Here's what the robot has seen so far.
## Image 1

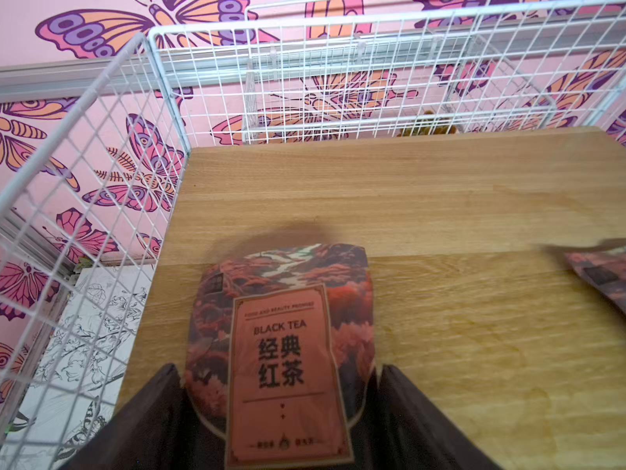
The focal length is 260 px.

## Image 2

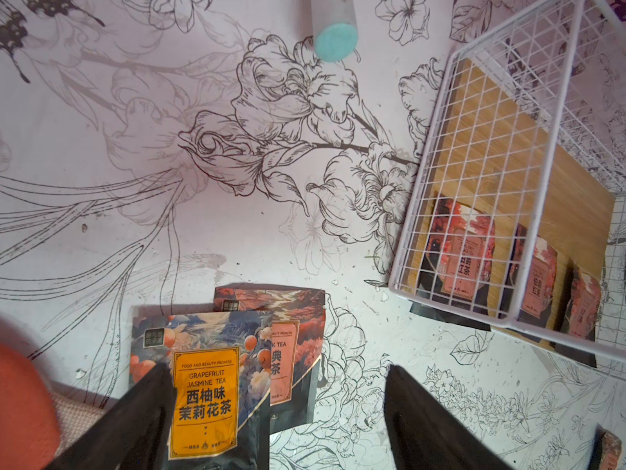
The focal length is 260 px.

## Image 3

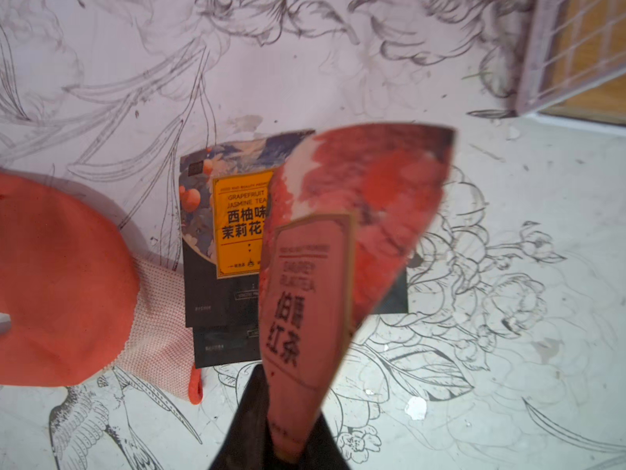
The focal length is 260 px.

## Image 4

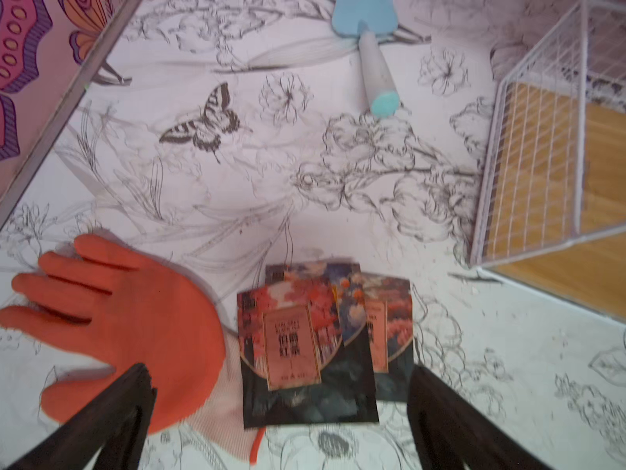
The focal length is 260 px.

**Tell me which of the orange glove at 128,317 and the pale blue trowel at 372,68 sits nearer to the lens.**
the orange glove

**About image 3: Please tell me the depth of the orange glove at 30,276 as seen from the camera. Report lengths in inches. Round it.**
5 inches

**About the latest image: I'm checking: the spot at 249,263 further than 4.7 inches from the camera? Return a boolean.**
true

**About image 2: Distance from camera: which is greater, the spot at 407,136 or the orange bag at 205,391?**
the spot at 407,136

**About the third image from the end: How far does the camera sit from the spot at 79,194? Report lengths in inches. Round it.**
5 inches

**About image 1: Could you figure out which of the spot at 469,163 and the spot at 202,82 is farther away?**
the spot at 202,82

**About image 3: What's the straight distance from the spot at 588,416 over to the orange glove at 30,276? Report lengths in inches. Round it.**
12 inches

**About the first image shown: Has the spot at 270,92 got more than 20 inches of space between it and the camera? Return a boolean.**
false

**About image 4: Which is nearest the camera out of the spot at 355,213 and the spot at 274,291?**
the spot at 274,291

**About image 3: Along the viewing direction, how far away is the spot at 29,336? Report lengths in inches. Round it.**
5 inches

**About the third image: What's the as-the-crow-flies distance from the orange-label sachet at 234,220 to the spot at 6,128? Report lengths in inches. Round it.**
6 inches

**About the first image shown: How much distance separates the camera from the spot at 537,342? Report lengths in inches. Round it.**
4 inches

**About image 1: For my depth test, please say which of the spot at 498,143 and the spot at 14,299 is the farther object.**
the spot at 14,299

